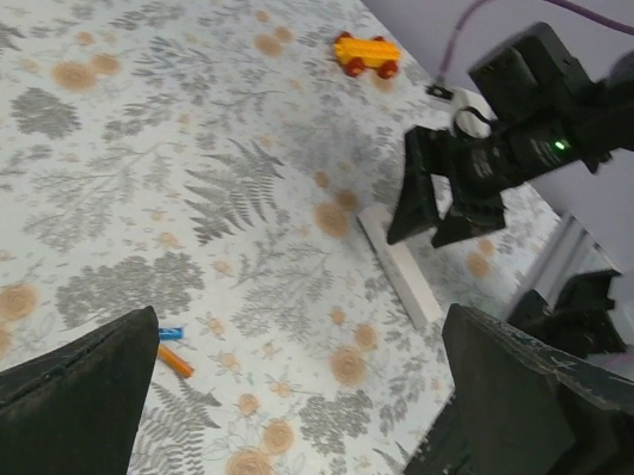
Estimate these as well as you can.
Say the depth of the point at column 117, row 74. 55.9 cm.
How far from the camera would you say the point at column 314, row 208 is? 60.0 cm.
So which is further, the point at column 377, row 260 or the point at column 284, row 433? The point at column 377, row 260.
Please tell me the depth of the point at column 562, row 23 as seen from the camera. 71.9 cm.
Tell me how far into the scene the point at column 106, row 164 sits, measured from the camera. 50.4 cm.
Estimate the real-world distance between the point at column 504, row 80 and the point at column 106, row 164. 37.4 cm.
